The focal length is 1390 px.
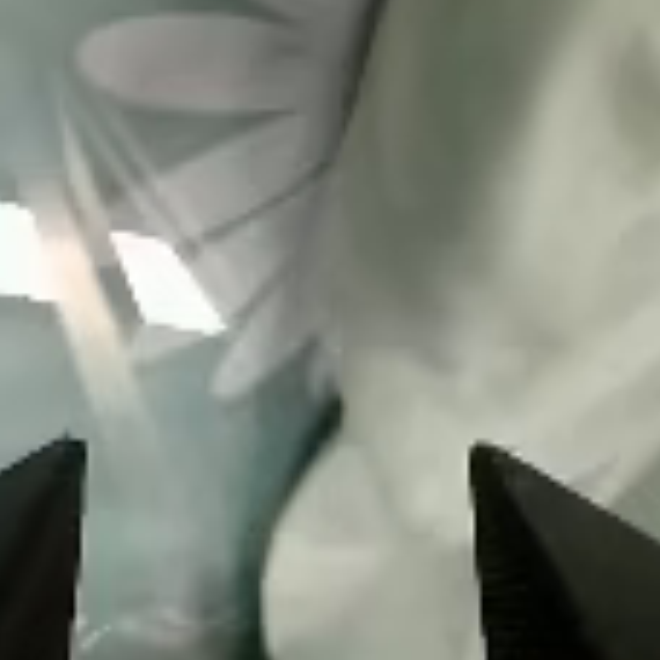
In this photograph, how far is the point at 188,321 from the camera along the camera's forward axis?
19.8 centimetres

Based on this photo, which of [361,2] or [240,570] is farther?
[240,570]

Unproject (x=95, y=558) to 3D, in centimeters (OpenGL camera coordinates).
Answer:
(-3.8, -3.8, -22.9)

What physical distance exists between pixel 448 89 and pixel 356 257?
0.031 m

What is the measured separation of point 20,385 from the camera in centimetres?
18.6

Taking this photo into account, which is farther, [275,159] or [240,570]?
[240,570]

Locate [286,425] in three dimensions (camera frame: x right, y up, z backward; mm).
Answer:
(-7, -16, -229)

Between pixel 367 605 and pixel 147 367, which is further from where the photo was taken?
pixel 367 605

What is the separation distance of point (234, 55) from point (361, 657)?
0.177 m

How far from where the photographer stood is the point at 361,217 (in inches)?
8.11

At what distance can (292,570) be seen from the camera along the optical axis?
0.874 feet

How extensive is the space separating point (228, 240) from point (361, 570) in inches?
4.40

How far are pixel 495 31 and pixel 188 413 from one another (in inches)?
2.86

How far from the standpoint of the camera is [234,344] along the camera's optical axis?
0.207m

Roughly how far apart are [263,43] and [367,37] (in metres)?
0.017

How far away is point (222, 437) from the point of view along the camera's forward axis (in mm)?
221

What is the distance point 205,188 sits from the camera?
18.1 cm

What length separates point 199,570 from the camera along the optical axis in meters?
0.248

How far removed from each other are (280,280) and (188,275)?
1.6 centimetres

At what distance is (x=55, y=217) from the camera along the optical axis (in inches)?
6.76

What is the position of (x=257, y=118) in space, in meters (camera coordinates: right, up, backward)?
(-0.009, 0.027, -0.178)
